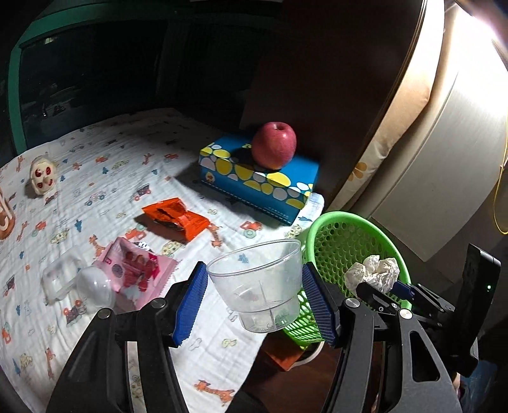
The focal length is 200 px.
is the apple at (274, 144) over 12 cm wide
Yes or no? No.
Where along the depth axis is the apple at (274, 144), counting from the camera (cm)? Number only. 30.9
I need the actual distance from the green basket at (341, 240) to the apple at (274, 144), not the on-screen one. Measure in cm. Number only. 27.4
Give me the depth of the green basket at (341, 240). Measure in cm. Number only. 42.7
